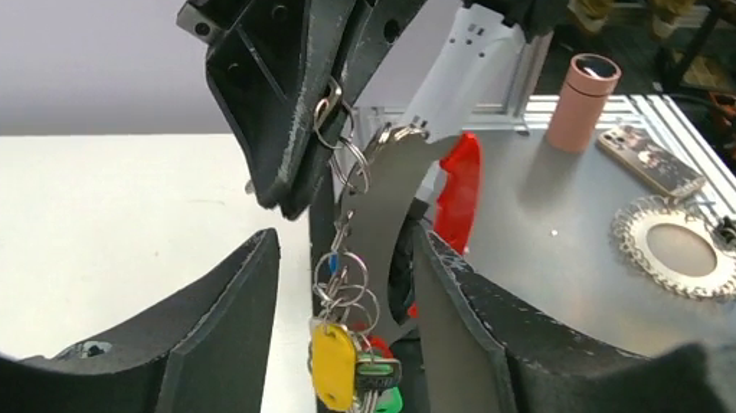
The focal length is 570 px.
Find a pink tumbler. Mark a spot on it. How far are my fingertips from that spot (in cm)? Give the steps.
Where the fingertips would meet: pixel (343, 242), depth ≈ 14.9 cm
Pink tumbler: pixel (592, 78), depth ≈ 75.2 cm
Forward = object depth − fingertip depth = 75.2 − 14.9 = 60.3 cm
Right of the fingertips ≈ 32.6 cm
Down from the fingertips ≈ -14.9 cm
Straight-line distance = √(forward² + right² + down²) = √(60.3² + 32.6² + (-14.9)²) = 70.1 cm
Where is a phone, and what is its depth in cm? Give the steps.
Location: (630, 146)
Opposite edges: (609, 129), (695, 193)
Size in the image = √((695 − 609)² + (193 − 129)²) = 107 px
Actual size ≈ 15.0 cm
Depth = focal length × actual size ÷ size in the image = 570 × 15.0 ÷ 107 = 79.9 cm
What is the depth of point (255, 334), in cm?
11.2
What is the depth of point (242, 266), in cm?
11.4
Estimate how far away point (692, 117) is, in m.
2.182
